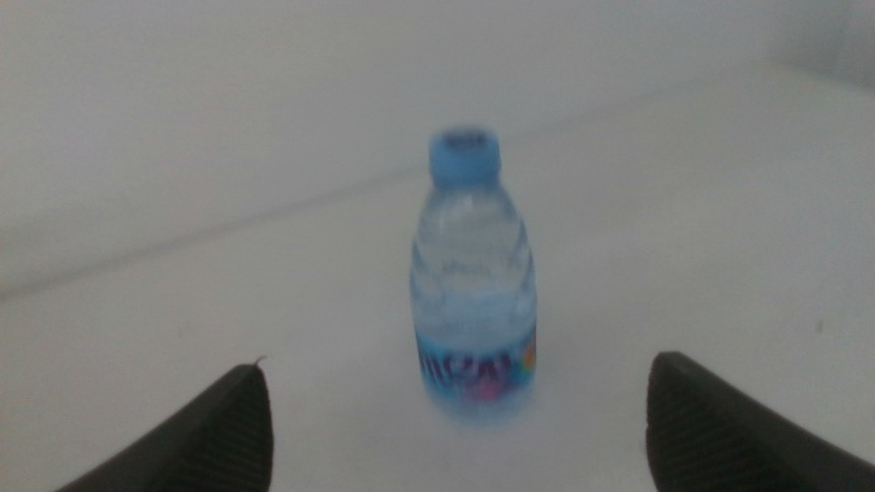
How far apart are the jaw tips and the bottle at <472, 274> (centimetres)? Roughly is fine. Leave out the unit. 16
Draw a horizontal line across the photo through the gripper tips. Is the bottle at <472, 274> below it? no
